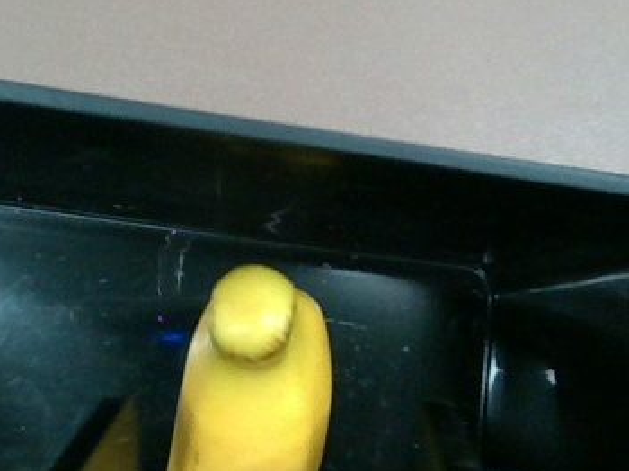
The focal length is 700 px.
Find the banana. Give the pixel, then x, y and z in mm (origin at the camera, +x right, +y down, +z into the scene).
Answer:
(252, 446), at (-13, 45, 152)

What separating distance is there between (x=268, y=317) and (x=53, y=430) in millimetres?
104

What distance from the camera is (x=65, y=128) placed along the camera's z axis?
0.402 feet

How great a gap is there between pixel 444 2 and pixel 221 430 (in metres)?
0.159

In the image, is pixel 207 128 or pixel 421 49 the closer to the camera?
pixel 207 128

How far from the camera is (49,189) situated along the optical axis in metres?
0.181

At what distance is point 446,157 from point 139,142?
55 millimetres

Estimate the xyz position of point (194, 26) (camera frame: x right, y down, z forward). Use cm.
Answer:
(-3.8, -6.7, 21.8)

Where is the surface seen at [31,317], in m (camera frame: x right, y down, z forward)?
(-0.082, 0.023, 0.202)

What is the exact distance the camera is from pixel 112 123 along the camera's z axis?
0.117 metres

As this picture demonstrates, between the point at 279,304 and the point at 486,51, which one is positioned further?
the point at 486,51

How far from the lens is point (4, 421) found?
0.199 metres

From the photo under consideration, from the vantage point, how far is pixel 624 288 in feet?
0.531

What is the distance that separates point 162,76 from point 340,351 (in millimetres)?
101

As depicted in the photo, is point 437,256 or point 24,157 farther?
point 437,256

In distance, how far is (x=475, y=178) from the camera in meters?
0.126

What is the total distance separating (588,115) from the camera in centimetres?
23.6

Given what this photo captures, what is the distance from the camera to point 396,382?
0.712ft
